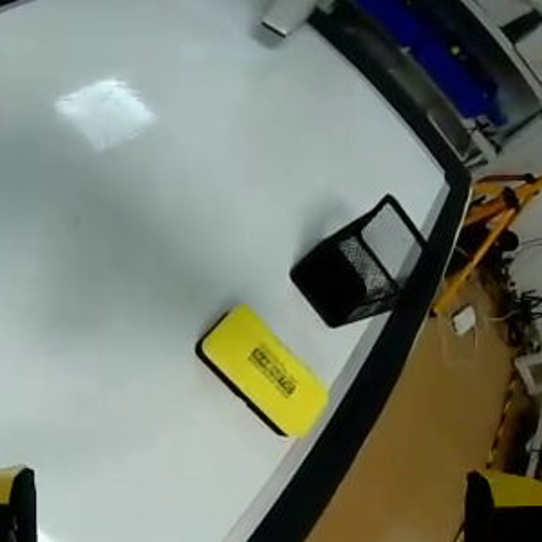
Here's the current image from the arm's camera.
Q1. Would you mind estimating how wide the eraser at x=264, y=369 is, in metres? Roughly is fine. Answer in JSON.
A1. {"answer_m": 0.05}

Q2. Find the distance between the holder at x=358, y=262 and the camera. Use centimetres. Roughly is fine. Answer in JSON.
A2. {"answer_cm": 29}

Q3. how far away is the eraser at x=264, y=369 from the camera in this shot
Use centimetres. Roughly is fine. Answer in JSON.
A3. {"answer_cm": 29}

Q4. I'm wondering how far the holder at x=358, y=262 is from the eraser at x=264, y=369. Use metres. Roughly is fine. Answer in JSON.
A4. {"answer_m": 0.11}

